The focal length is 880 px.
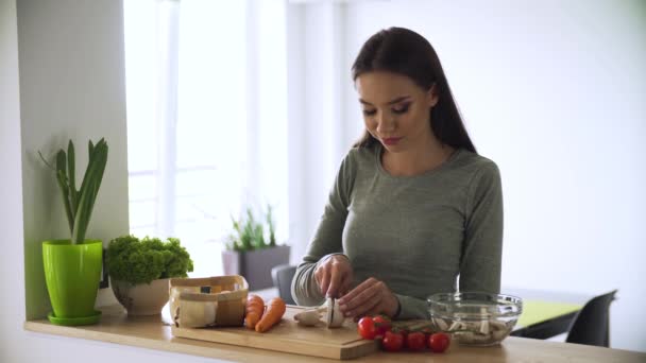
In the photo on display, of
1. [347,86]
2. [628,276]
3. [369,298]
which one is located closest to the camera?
[369,298]

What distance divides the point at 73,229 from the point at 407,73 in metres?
0.91

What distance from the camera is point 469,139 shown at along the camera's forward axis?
6.86ft

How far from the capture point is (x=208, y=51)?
6156mm

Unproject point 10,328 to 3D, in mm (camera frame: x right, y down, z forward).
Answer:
(-808, 380, 2283)

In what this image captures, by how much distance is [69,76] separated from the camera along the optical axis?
2.31m

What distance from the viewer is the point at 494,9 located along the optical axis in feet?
19.2

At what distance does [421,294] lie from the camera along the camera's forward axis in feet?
6.70

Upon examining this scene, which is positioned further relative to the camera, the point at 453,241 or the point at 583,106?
the point at 583,106

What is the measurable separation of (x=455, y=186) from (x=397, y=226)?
164mm

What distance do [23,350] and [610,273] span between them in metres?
4.08

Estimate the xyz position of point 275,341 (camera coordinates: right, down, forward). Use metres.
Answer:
(-0.10, 0.32, 1.78)

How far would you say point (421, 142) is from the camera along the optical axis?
6.78 feet

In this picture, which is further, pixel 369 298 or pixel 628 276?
pixel 628 276

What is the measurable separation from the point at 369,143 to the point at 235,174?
14.1 feet

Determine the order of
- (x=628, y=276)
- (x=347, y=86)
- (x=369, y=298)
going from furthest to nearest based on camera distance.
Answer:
(x=347, y=86) → (x=628, y=276) → (x=369, y=298)

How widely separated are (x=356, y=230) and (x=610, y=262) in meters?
3.77

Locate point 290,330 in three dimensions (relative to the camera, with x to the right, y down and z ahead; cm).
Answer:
(-7, 31, 187)

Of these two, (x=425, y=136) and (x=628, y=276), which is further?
(x=628, y=276)

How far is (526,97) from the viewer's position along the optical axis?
5738 millimetres

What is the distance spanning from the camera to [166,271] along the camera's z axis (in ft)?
7.43

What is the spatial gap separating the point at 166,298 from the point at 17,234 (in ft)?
1.33

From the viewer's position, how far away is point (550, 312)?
12.5ft
